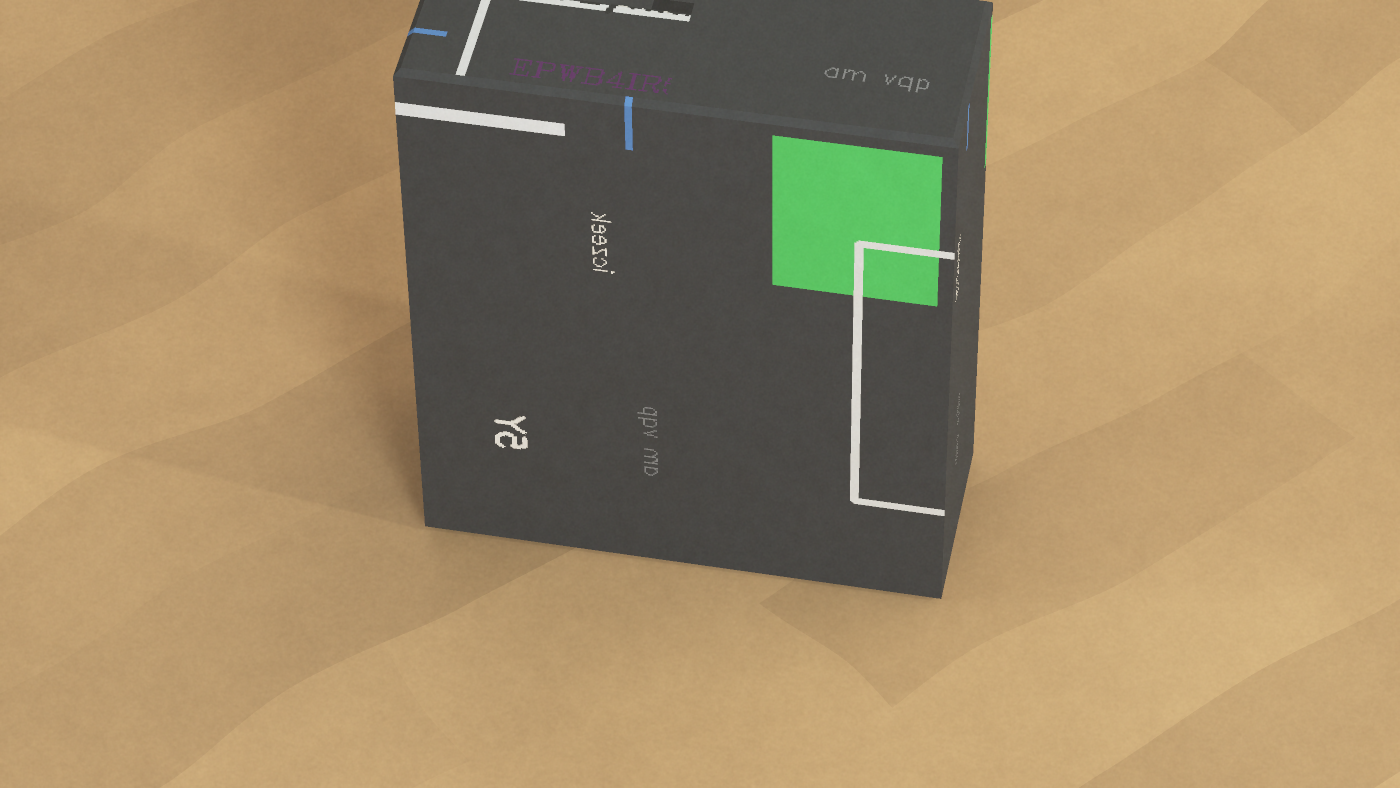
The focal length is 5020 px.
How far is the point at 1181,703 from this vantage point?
2.073 ft

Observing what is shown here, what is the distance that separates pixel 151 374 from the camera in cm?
67.4

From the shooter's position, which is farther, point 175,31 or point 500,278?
point 175,31

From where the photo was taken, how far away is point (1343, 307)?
68.1cm

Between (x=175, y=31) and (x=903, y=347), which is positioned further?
(x=175, y=31)

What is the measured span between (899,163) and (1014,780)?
8.4 centimetres

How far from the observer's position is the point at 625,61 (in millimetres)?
597

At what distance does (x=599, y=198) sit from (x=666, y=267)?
1.3 centimetres

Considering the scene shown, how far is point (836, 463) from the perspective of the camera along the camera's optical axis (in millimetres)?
629

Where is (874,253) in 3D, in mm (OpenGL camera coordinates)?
(21, 17, -602)

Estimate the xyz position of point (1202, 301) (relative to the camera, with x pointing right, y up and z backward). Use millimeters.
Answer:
(68, 13, -682)

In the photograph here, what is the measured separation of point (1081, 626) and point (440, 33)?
0.115 m

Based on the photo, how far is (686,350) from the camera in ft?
2.034

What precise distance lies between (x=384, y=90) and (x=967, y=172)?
0.447ft

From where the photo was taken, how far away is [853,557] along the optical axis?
0.641 metres

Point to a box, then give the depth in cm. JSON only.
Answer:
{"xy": [699, 276], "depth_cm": 61.0}

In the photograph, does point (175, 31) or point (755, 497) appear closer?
point (755, 497)

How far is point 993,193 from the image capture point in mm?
697
